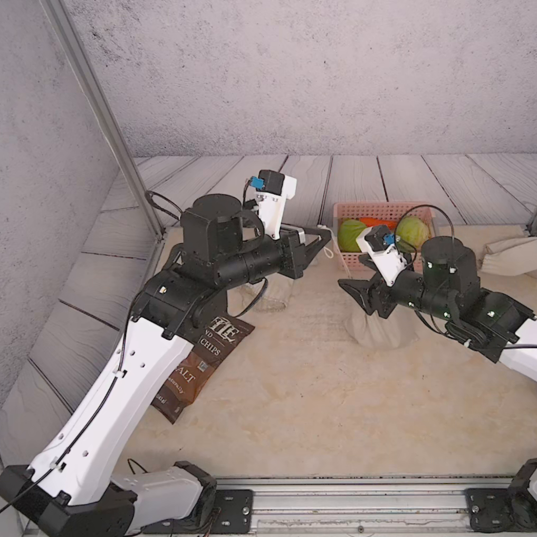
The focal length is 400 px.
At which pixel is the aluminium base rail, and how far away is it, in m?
(294, 509), 0.758 m
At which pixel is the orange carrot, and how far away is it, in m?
(369, 221), 1.232 m
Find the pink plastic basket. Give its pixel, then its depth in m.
(412, 222), 1.136 m
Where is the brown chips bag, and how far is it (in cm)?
(223, 337), 95.5 cm
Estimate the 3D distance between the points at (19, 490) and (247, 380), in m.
0.562
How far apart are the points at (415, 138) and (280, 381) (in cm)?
70.0
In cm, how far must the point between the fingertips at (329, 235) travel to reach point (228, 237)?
19.4
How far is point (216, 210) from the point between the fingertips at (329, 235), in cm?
20.8
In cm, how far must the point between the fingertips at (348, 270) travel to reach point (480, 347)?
26.4
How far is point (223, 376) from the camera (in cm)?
92.8
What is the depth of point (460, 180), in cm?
114.4
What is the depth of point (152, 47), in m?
0.874
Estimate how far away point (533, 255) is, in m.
1.064
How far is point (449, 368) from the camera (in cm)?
93.8
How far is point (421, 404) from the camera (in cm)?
88.3
